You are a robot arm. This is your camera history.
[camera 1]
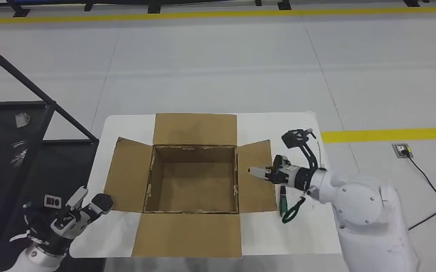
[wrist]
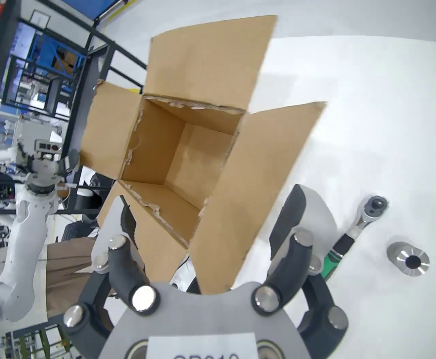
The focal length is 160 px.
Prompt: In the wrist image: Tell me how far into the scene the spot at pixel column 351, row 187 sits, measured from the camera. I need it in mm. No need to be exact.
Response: 273

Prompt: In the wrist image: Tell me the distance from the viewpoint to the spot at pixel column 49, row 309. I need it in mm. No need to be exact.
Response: 639

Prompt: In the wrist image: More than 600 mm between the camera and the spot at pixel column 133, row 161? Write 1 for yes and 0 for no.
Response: 0

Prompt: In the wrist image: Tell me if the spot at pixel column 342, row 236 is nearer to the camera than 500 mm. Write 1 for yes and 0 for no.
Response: 1

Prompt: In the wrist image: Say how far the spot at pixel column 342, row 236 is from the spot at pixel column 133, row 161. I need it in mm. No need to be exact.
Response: 484

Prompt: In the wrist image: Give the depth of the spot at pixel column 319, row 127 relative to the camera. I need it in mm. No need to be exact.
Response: 309

